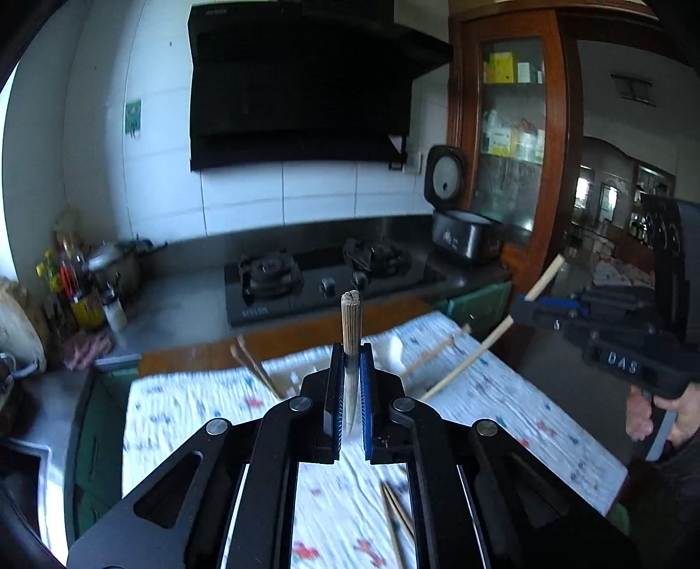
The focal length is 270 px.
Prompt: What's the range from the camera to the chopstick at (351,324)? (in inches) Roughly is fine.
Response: 4 in

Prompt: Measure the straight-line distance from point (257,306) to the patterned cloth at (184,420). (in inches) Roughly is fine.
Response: 16 in

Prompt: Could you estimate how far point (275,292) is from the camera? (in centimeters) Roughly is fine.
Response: 81 cm

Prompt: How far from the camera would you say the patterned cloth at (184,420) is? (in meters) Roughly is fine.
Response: 0.36 m

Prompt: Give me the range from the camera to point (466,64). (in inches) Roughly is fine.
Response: 37 in

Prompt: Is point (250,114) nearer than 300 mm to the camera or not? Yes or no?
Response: no

